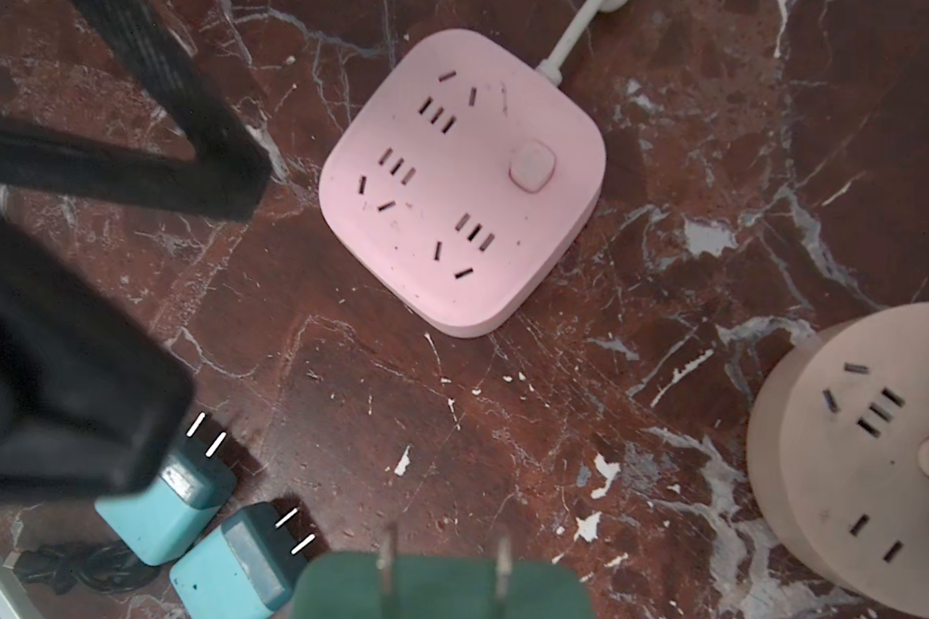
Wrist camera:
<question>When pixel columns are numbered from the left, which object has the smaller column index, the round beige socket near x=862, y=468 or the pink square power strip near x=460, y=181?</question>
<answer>the pink square power strip</answer>
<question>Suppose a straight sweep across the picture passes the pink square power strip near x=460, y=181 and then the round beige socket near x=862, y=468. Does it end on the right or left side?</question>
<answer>right</answer>
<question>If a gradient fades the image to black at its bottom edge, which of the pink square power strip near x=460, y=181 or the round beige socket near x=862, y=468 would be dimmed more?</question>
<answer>the round beige socket</answer>
